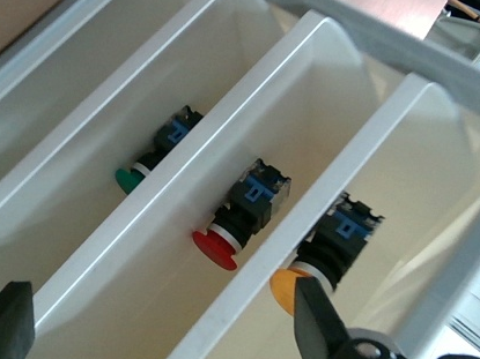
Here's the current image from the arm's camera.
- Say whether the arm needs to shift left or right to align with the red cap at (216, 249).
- Right!
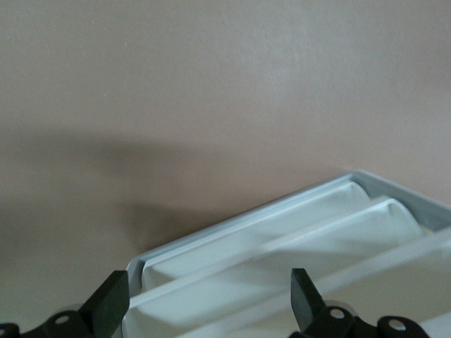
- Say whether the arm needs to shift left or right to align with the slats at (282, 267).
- Right!
